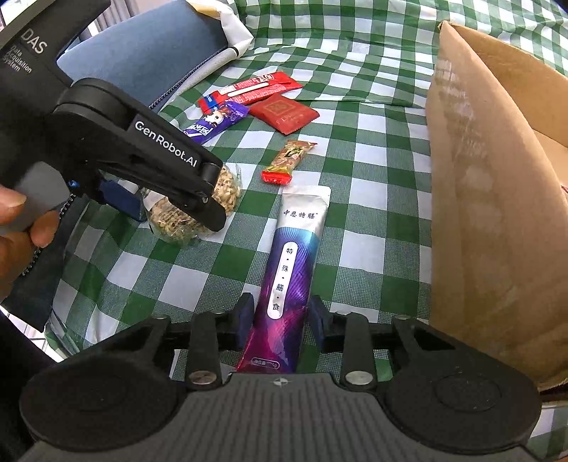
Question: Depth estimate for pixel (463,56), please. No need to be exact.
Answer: 12 cm or so.

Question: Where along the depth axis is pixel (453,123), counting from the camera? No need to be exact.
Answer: About 16 cm from the camera.

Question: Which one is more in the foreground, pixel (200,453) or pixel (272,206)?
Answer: The closer one is pixel (200,453).

